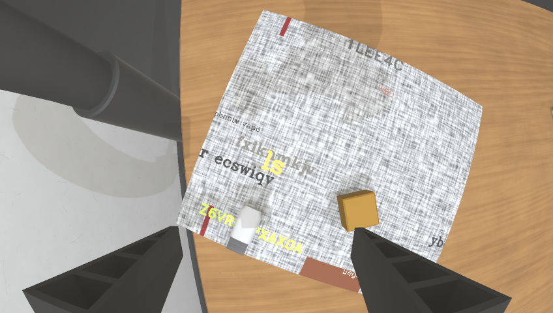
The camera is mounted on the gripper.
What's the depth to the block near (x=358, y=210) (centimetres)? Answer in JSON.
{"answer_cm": 23.1}
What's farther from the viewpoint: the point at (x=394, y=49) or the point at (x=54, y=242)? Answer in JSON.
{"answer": "point at (x=54, y=242)"}
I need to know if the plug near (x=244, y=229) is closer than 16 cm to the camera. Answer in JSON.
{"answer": false}
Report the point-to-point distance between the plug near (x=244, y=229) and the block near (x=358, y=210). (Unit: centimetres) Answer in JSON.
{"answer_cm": 11.3}
